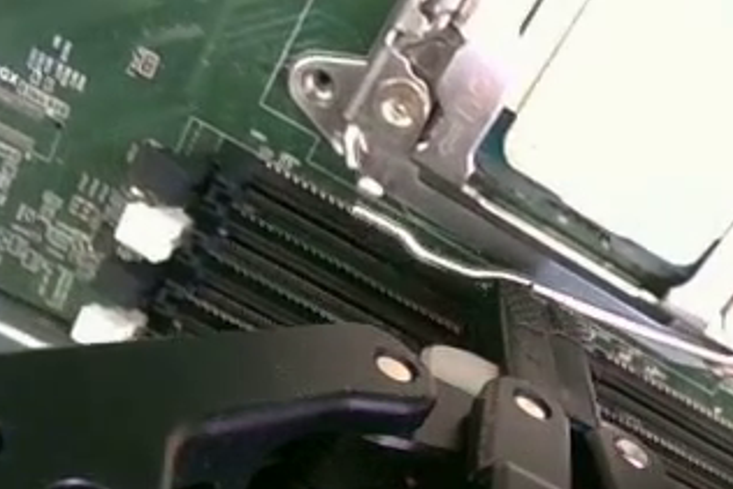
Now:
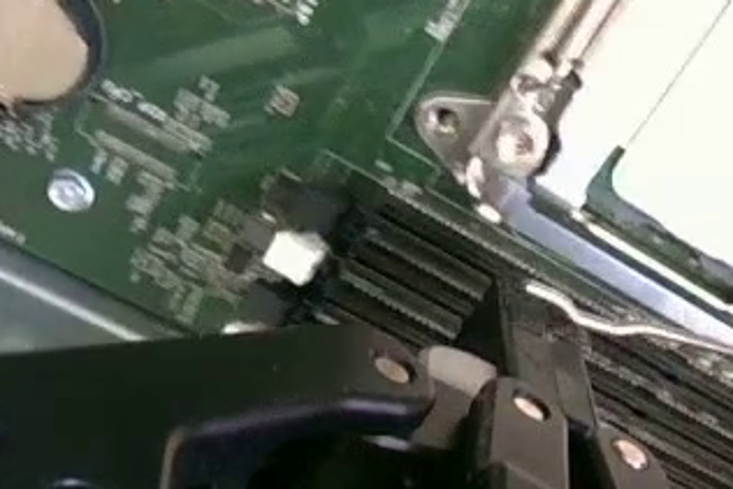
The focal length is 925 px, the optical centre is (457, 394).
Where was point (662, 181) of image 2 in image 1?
[561, 149]
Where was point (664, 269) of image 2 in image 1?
[569, 251]
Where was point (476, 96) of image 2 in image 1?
[350, 55]
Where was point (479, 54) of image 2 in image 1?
[352, 7]
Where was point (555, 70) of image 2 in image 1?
[433, 24]
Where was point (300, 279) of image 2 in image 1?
[157, 257]
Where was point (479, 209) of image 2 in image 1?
[361, 183]
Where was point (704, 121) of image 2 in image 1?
[600, 81]
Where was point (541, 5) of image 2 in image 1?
out of view
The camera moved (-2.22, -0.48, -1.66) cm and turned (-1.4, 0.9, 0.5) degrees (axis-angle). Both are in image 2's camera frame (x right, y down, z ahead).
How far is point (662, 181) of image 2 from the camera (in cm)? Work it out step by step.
Same point in image 1: (561, 149)
Lens distortion: small
Corrected for the turn = (561, 149) rotated by (1.4, -0.9, -0.5) degrees = (545, 124)
Parallax in x = 545 - 662 = -117 px
Pixels from centre = 545 - 457 = 88 px
Depth = (focal length × move right - pixels from centre × move ahead) / parallax = (925 × (-2.22) - 88 × (-1.66)) / (-117) = (-2053.5 - (-146.08)) / (-117) = -1907.42 / (-117) = 16.3 cm
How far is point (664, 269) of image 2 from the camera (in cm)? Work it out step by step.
Same point in image 1: (569, 251)
Lens distortion: small
Corrected for the turn = (569, 251) rotated by (1.4, -0.9, -0.5) degrees = (553, 227)
Parallax in x = 553 - 664 = -111 px
Pixels from centre = 553 - 457 = 96 px
Depth = (focal length × move right - pixels from centre × move ahead) / parallax = (925 × (-2.22) - 96 × (-1.66)) / (-111) = (-2053.5 - (-159.36)) / (-111) = -1894.14 / (-111) = 17.1 cm
